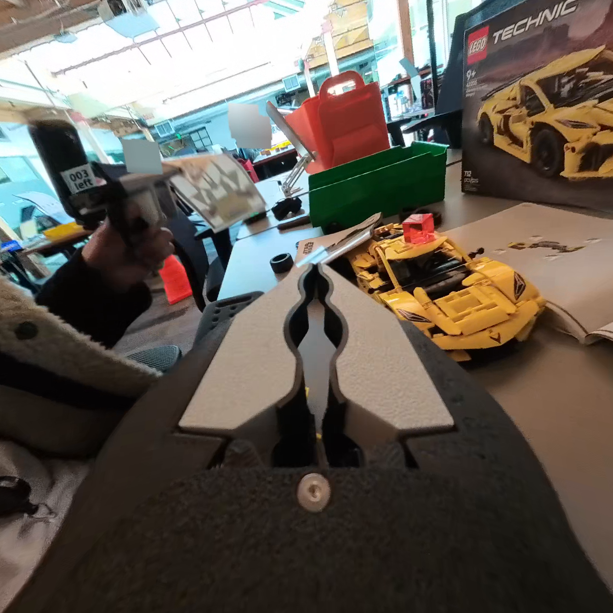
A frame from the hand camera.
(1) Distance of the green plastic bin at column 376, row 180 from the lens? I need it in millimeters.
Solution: 546 millimeters.
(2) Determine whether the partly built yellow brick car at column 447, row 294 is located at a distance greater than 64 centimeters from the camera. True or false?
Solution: False.
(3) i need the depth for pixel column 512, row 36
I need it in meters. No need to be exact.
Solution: 0.38 meters.
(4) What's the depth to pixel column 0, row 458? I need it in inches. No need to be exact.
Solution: 10 inches.
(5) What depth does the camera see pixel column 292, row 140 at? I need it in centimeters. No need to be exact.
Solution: 107 centimeters.
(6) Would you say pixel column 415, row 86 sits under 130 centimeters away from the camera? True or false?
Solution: False.
